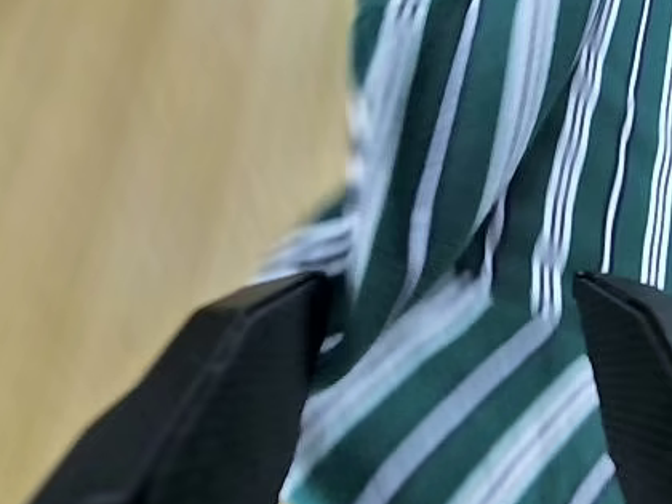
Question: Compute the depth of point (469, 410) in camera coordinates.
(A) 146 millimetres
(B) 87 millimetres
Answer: A

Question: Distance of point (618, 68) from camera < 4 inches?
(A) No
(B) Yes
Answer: A

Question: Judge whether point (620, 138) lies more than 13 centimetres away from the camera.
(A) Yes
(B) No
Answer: A

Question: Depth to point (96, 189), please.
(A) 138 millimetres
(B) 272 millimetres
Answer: A

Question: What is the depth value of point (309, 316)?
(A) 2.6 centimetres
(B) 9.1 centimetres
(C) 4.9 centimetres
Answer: B

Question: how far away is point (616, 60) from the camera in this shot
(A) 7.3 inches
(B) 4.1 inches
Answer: A

